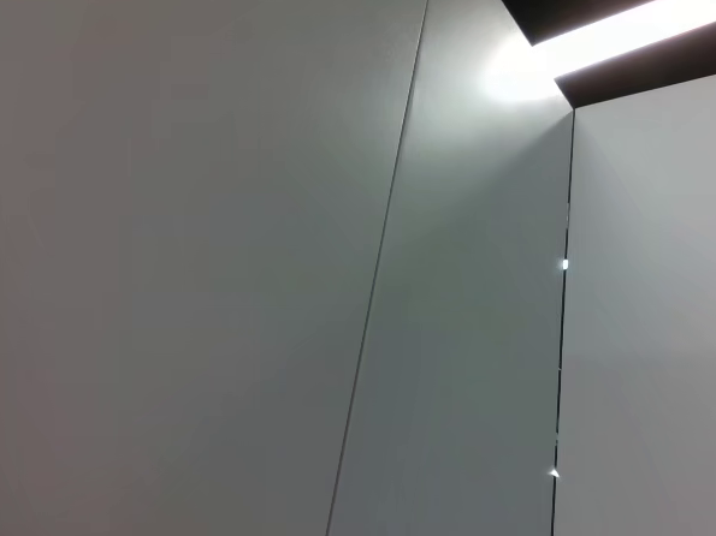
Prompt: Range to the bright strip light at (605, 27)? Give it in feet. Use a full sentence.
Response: From the lens, the bright strip light at (605, 27) is about 8.2 feet away.

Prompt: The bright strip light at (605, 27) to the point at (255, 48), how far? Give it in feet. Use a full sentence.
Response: The distance of the bright strip light at (605, 27) from the point at (255, 48) is about 7.3 feet.

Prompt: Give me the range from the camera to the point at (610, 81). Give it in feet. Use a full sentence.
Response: Relative to the camera, the point at (610, 81) sits at a depth of 8.9 feet.

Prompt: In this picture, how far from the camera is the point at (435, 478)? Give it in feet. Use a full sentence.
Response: The distance from the camera to the point at (435, 478) is 2.4 feet.

